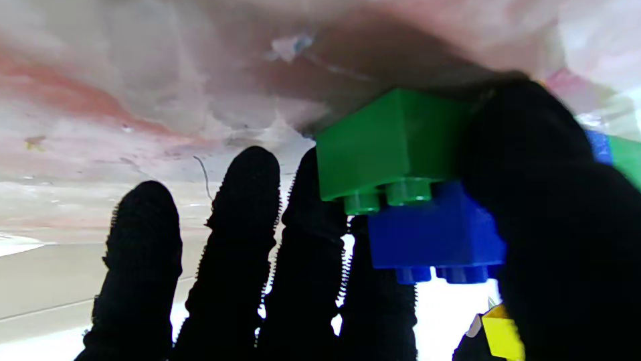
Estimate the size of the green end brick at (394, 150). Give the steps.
Actual size ≈ 3.4 cm
Endpoints: (318, 157), (455, 145)
Apparent size = √((455 − 318)² + (157 − 145)²) = 138 px
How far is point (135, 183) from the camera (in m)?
0.15
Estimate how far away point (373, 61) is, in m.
0.07
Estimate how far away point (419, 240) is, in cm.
8.5
